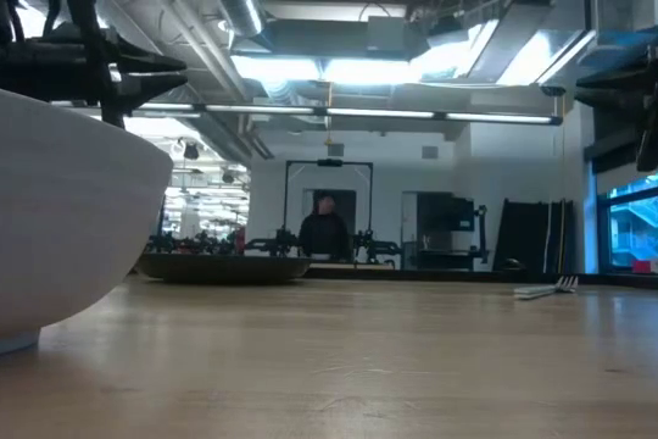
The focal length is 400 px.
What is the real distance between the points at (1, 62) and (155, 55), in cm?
13.5
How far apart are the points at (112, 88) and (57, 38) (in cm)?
6.5
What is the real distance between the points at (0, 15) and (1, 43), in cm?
3.4
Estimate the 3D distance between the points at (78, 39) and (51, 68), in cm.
5.1
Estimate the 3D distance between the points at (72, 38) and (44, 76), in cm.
5.7
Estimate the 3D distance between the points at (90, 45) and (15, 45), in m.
0.06
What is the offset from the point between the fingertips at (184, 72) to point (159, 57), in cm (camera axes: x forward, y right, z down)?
-2.3, -1.9, -0.8
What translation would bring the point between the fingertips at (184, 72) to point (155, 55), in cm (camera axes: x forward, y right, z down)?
-2.3, -2.3, -1.1
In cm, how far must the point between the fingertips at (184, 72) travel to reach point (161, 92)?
3.7
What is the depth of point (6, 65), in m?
0.38
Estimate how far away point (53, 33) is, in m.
0.43
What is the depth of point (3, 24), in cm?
39.6
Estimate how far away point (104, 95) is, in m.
0.43
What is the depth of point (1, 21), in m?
0.39
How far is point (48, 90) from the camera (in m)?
0.40
